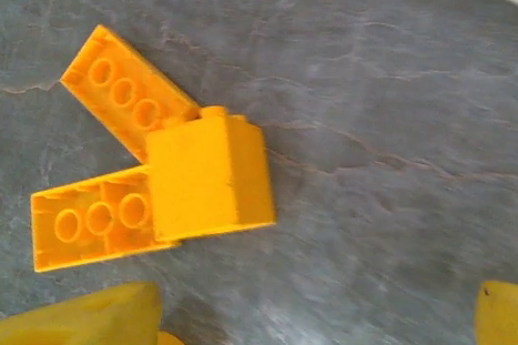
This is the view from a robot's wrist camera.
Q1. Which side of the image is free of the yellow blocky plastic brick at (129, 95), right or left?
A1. right

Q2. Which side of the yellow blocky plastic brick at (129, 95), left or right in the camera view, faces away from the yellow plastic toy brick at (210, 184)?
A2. left

